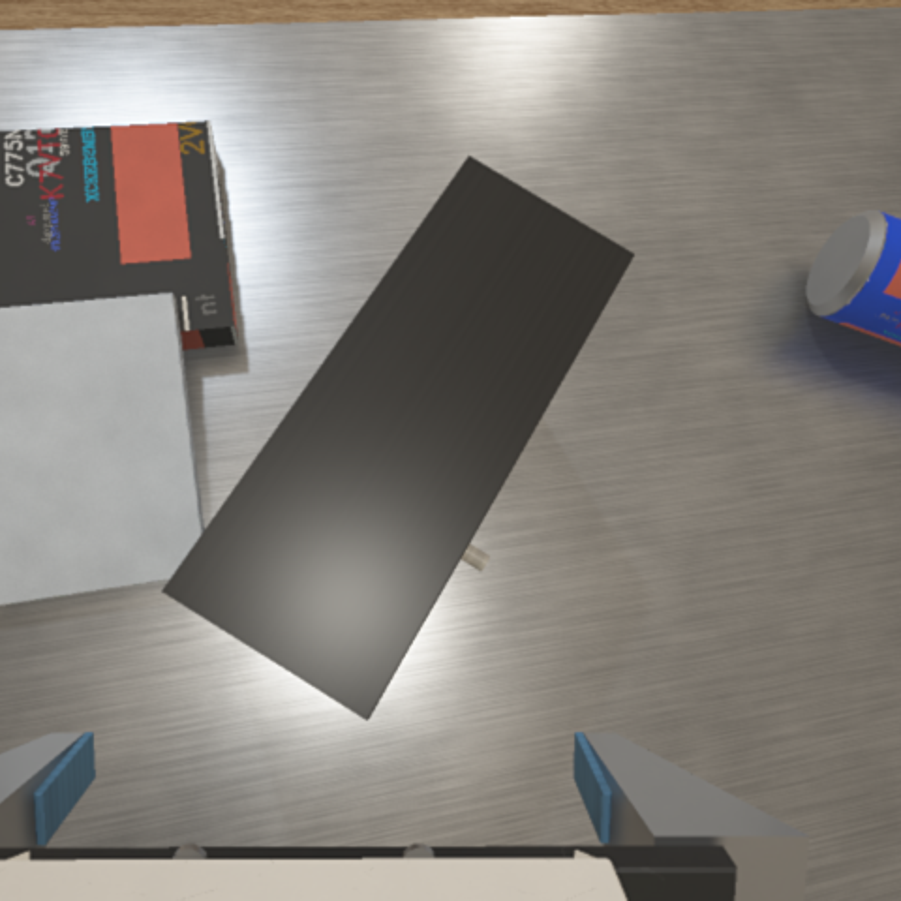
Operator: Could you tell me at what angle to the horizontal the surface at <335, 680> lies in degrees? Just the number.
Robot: 0
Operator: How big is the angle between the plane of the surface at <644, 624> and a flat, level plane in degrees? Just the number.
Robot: 0
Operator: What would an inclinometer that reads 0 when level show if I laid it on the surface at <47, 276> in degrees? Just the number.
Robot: 0
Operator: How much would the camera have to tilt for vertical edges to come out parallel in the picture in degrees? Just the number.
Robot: 71
